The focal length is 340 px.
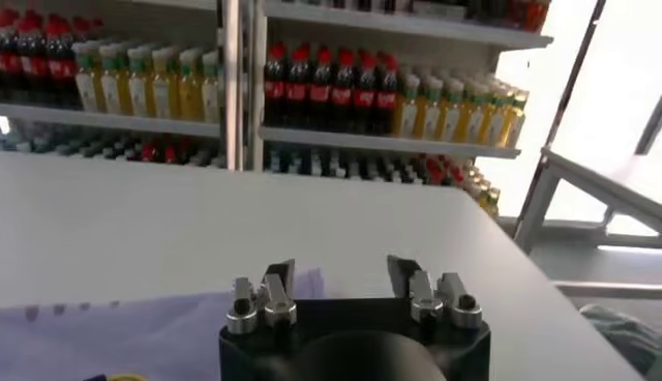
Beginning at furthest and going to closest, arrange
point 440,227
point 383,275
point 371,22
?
point 371,22 → point 440,227 → point 383,275

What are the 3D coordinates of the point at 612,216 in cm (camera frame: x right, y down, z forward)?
(170.0, 13.7, 208.0)

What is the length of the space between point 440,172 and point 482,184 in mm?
173

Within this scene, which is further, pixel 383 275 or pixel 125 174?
pixel 125 174

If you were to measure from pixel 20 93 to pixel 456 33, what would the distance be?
4.256 ft

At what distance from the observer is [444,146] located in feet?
3.617

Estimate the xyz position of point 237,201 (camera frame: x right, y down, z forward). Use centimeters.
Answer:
(-13.6, 1.0, 47.7)

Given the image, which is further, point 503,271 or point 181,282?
point 503,271

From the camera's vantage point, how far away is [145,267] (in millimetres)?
337

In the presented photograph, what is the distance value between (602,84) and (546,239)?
2.998 feet

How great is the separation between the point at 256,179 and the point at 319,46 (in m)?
0.901

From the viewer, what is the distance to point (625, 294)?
1.211 m

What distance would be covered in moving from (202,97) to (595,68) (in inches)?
69.26

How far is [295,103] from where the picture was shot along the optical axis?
1053mm

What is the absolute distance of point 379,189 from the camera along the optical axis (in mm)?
566

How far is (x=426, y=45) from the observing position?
4.328 feet

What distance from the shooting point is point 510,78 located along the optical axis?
4.268 ft

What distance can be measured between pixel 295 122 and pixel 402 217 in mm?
688

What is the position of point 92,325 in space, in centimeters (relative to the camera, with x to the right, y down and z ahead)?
(-19.2, 10.4, 26.9)

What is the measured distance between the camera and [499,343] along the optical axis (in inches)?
11.84

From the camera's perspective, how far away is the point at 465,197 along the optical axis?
1.891ft

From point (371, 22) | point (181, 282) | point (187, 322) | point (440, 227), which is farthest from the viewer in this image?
point (371, 22)

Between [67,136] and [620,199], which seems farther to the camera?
[67,136]
